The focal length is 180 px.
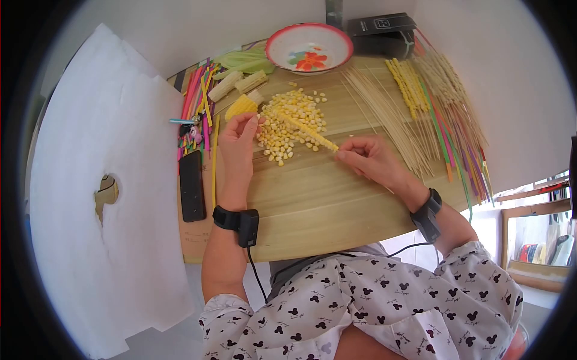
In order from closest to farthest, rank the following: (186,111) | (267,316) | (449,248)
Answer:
(267,316)
(449,248)
(186,111)

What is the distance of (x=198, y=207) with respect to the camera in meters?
0.350

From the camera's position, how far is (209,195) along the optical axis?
1.178 ft

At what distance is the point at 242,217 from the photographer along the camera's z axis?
293 mm

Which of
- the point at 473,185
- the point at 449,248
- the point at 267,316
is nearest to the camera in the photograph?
the point at 267,316

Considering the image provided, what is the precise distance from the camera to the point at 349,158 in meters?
0.289

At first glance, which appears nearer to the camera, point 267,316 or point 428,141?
point 267,316

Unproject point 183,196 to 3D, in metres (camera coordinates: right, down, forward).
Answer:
(-0.281, 0.043, 0.364)

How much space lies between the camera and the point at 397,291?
20.6cm

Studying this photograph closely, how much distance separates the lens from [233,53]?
0.428 meters

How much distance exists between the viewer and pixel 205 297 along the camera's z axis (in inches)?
10.48

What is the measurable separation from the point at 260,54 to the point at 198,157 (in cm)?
31.8

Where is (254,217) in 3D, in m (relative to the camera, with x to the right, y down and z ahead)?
(-0.081, 0.066, 0.294)

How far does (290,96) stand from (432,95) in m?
0.366

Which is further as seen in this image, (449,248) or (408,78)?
(408,78)

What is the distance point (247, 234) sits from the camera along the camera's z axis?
0.975 feet

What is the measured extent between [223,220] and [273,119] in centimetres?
22.9

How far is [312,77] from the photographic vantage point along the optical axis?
1.319 ft

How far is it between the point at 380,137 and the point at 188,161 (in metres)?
0.415

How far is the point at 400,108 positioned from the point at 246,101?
34.6 cm

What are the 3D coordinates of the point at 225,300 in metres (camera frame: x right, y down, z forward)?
(-0.130, 0.205, 0.239)

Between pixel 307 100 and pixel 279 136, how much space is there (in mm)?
100
